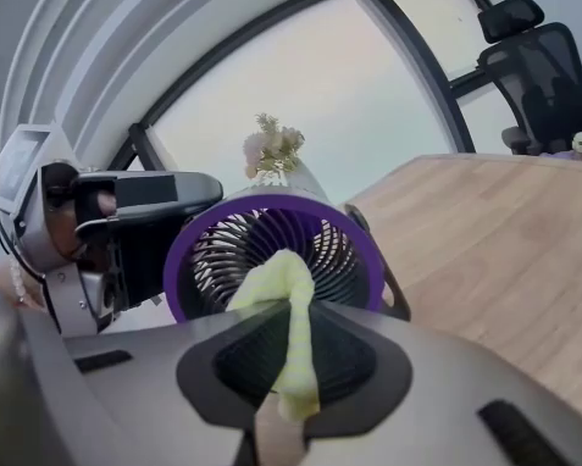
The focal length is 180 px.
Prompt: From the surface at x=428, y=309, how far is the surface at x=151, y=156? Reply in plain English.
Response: I get 1.463 m.

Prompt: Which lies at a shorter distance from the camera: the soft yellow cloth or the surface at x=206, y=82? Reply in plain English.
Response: Going with the soft yellow cloth.

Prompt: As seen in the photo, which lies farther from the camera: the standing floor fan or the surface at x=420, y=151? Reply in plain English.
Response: The camera can't see the standing floor fan from here.

